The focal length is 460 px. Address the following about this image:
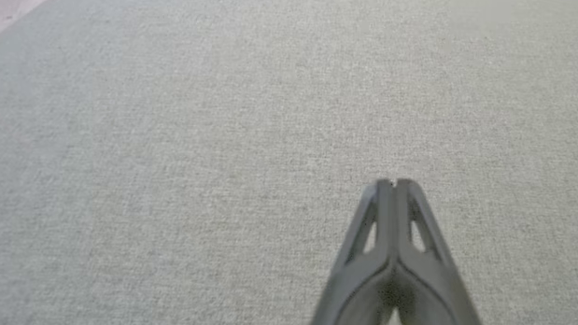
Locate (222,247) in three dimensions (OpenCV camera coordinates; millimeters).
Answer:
(-30, 40, 225)

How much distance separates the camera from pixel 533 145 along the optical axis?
0.833 feet

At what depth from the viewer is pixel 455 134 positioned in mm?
264

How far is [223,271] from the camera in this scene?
0.217m

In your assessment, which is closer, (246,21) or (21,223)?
(21,223)

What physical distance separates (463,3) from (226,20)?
8.55 inches

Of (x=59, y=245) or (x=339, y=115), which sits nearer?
(x=59, y=245)

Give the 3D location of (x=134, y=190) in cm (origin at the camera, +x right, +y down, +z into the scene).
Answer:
(-7.6, 1.4, 25.3)

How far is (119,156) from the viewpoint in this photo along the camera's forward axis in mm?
271

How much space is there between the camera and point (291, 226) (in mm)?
229

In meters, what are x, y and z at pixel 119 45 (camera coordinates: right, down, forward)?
(-0.121, -0.086, 0.362)

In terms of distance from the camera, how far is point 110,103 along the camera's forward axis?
30.7 cm

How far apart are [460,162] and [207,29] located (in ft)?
0.743

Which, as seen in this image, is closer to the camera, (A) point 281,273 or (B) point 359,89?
(A) point 281,273

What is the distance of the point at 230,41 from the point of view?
354 millimetres

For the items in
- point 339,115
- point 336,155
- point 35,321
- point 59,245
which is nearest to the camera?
point 35,321

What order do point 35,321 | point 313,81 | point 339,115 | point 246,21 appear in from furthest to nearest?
point 246,21 > point 313,81 > point 339,115 > point 35,321

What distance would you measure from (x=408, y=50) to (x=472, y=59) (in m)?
0.048

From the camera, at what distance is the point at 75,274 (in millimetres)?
222

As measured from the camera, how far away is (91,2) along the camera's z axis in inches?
16.99

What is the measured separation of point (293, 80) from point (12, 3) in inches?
47.76

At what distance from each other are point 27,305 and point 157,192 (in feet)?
0.232

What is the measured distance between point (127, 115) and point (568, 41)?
33.4 centimetres
